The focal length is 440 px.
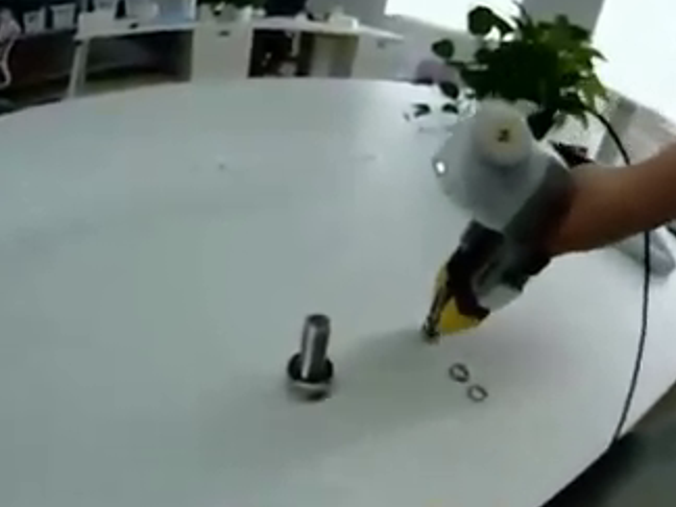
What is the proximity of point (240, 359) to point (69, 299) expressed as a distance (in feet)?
0.626

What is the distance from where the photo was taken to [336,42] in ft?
10.837

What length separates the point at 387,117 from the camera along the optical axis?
0.998 m

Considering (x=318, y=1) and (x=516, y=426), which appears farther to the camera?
(x=318, y=1)

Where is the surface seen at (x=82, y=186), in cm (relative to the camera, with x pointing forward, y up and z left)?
(55.9, 10.9, 36.5)

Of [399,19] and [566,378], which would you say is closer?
[566,378]

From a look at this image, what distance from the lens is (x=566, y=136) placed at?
1037 mm

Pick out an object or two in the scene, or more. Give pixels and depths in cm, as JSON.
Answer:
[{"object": "white table", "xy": [117, 295], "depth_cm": 38.9}, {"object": "potted plant", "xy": [535, 55], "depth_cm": 85.9}]

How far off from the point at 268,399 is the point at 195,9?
128.04 inches

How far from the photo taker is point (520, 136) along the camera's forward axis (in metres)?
0.241

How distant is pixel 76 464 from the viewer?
0.243 metres

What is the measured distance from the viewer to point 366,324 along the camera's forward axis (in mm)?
403

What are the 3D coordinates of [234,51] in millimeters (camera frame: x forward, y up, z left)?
(2741, 1393, 696)

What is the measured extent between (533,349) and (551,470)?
0.141 metres

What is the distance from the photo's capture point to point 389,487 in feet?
0.883

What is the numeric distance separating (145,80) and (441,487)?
4.375 metres

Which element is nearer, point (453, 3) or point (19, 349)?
point (19, 349)

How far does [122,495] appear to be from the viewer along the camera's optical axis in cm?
23.2
